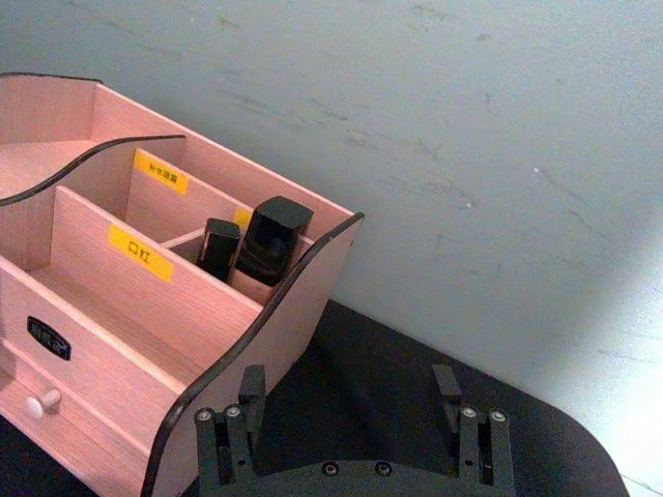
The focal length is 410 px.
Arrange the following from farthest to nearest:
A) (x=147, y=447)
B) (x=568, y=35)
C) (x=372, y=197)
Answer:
(x=372, y=197)
(x=568, y=35)
(x=147, y=447)

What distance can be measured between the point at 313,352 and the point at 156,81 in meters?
0.322

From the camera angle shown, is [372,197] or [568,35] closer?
[568,35]

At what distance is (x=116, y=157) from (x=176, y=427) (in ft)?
0.652

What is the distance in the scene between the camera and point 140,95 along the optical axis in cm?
43.7

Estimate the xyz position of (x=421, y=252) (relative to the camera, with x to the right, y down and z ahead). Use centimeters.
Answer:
(9.3, 0.3, 41.2)

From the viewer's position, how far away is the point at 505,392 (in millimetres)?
417

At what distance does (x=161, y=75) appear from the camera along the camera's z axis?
421 mm

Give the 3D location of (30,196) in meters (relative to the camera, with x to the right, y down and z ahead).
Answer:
(-0.177, -0.031, 0.240)

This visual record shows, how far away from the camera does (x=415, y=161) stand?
0.380m

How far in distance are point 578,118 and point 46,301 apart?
390 millimetres

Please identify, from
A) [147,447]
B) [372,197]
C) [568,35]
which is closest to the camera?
[147,447]

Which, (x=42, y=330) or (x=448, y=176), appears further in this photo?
(x=448, y=176)

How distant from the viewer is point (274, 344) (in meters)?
0.244

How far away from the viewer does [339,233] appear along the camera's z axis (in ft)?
0.837

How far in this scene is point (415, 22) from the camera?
0.339 metres

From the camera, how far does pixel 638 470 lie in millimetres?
438

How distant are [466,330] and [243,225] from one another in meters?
0.275

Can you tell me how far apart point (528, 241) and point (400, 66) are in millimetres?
198

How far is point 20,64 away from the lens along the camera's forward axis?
1.530 feet

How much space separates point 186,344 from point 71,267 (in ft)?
0.323

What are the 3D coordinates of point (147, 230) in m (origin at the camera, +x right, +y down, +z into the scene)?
(-0.140, -0.014, 0.313)
